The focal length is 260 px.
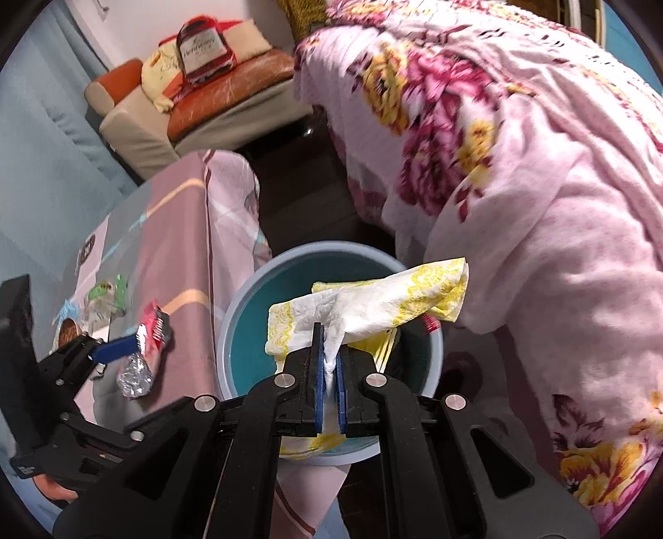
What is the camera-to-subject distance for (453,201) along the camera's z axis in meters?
0.175

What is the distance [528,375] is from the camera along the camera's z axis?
149 mm

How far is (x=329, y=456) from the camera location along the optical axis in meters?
0.184

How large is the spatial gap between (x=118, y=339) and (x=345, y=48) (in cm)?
51.8

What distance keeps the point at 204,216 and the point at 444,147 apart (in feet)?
1.025

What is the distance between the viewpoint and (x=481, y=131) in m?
0.155

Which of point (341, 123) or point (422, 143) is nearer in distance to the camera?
point (422, 143)

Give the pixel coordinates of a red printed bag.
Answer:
[203, 50]

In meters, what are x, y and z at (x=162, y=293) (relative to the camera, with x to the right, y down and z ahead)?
(-0.194, 0.030, 0.254)

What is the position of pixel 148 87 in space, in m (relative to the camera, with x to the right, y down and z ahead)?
(-0.922, -0.929, 0.818)

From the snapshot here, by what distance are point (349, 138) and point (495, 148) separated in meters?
0.300

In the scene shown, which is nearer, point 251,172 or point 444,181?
point 444,181

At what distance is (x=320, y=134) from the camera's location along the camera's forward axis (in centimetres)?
116.2

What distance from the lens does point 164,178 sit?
392 mm

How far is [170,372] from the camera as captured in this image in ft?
0.673

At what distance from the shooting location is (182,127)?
0.847 meters

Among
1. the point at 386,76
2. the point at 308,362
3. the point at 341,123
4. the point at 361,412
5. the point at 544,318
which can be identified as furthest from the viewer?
the point at 341,123

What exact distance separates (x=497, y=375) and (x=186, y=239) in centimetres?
41.3

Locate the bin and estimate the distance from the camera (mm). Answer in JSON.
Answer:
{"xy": [249, 290], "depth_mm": 287}
